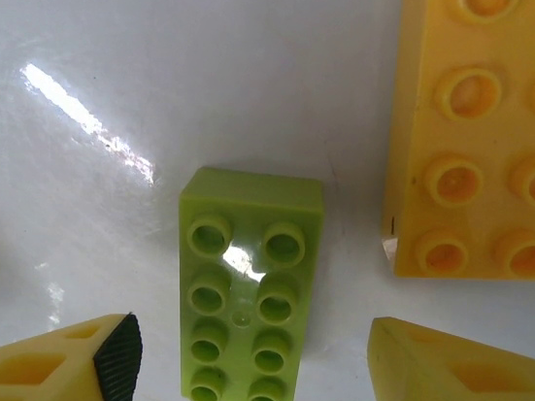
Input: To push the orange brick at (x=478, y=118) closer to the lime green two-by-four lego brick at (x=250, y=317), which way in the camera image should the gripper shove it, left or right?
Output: left
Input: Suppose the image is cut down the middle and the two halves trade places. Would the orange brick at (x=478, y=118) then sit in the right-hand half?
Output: no
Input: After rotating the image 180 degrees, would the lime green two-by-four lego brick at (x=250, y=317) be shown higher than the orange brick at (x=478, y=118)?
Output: yes
